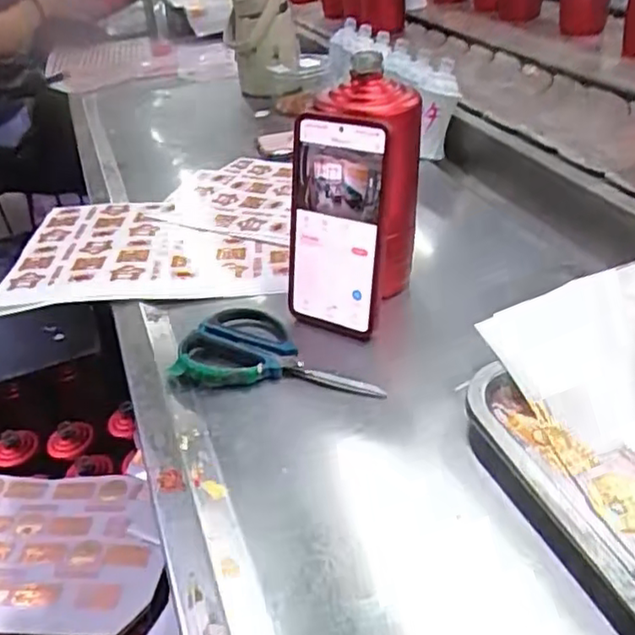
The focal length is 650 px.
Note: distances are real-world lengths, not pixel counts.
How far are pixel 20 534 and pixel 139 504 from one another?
15.9 cm

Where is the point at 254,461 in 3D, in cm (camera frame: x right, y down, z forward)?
(-4.2, 9.6, 43.3)

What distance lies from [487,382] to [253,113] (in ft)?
2.788

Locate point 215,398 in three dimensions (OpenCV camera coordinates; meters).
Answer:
(-0.075, 0.060, 0.483)

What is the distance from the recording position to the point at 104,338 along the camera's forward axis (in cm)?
122.2

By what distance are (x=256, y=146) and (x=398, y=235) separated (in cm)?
46.6

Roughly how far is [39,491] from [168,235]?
0.486 meters

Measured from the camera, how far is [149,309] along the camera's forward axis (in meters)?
0.581

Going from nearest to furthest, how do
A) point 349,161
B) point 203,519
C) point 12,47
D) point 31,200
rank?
point 203,519, point 349,161, point 12,47, point 31,200

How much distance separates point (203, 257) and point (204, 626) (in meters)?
0.388

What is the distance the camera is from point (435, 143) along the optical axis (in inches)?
35.18

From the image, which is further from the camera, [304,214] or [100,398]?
[100,398]

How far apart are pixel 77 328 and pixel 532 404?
988 mm

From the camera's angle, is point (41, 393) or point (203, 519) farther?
point (41, 393)

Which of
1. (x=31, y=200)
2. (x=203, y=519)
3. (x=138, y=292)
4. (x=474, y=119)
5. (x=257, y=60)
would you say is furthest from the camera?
(x=31, y=200)

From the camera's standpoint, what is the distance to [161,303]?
0.591 metres

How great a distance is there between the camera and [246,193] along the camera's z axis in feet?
2.577

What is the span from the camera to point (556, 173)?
2.338 feet

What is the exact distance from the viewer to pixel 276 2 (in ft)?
3.757

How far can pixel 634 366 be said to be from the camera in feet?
1.486

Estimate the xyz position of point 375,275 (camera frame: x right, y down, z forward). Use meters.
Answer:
(0.045, -0.032, 0.502)

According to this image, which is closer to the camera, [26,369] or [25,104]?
[26,369]

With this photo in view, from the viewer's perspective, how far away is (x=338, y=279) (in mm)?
516
